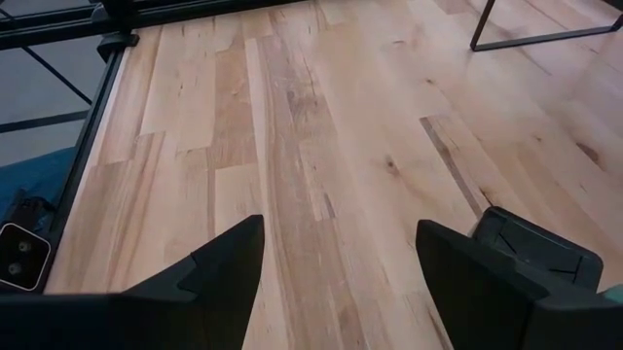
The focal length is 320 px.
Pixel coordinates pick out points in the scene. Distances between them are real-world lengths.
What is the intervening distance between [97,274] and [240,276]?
24.9 cm

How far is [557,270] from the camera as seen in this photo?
0.512 ft

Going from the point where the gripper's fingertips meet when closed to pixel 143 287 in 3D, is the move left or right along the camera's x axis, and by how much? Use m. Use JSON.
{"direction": "left", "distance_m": 0.043}

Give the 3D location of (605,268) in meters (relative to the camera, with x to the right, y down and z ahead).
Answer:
(0.220, 0.068, 0.234)

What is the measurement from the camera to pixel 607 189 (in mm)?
275

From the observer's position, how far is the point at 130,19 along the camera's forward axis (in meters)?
0.517

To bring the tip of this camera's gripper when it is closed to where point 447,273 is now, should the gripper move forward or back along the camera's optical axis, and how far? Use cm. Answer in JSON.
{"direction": "back", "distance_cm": 2.3}

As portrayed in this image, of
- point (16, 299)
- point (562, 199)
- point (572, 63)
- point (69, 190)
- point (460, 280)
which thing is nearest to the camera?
point (16, 299)

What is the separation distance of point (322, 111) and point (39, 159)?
0.509 metres

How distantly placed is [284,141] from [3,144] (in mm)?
1919

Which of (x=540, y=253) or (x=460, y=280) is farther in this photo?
(x=540, y=253)

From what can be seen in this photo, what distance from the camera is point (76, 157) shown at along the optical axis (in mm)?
347

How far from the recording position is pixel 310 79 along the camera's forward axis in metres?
0.403

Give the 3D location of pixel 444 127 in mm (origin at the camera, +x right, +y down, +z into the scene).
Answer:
(140, -54, 335)

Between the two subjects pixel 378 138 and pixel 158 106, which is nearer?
pixel 378 138

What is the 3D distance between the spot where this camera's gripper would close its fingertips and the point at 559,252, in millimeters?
130

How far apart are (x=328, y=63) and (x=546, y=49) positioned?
0.285 m

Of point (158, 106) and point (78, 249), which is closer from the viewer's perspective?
point (78, 249)

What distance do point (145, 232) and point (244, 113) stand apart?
17.1 centimetres

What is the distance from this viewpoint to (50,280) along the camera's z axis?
10.27 inches

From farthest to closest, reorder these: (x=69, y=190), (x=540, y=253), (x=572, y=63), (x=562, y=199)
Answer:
(x=572, y=63) > (x=69, y=190) > (x=562, y=199) > (x=540, y=253)

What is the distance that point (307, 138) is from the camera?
1.114ft

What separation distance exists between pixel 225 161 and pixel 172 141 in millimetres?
74

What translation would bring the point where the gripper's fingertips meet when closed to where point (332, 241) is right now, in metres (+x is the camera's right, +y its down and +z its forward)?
(0.006, 0.035, 0.155)

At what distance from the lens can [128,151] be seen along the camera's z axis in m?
0.348

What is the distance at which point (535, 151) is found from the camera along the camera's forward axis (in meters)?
0.307

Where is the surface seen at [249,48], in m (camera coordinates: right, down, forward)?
(-0.093, -0.191, 0.460)
